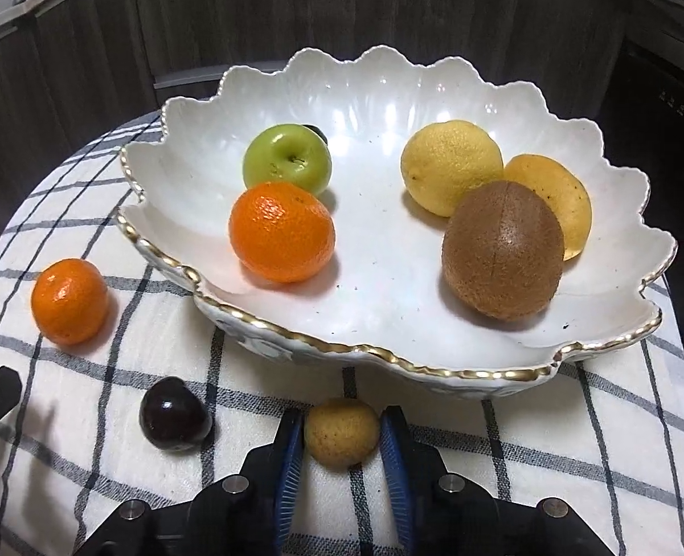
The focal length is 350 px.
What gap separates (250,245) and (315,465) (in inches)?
3.61

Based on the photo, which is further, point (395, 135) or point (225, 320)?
point (395, 135)

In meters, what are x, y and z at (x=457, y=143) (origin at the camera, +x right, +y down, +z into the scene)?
(0.058, -0.070, 0.165)

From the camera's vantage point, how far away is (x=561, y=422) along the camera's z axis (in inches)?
4.99

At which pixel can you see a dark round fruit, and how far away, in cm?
(175, 415), 11.0 cm

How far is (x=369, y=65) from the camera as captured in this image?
0.836 ft

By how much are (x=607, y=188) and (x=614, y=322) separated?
114 millimetres

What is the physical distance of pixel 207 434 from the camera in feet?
0.39

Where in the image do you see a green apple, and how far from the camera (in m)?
(286, 159), 0.170 m

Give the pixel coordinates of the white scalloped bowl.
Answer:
[450,368]

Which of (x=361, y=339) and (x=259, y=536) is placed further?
(x=361, y=339)

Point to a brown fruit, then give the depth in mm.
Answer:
(503, 250), 127 mm

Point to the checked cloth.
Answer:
[536, 446]

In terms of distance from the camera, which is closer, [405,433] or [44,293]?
[405,433]

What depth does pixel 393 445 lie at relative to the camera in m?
0.10

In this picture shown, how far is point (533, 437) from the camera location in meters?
0.12

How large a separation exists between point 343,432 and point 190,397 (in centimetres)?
5.8

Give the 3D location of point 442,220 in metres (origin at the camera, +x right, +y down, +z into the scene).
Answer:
(0.059, -0.034, 0.198)

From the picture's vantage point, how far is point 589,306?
0.13m

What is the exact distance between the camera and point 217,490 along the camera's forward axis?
6.8 cm

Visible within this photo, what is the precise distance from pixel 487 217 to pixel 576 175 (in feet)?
0.39

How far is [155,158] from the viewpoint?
158 mm
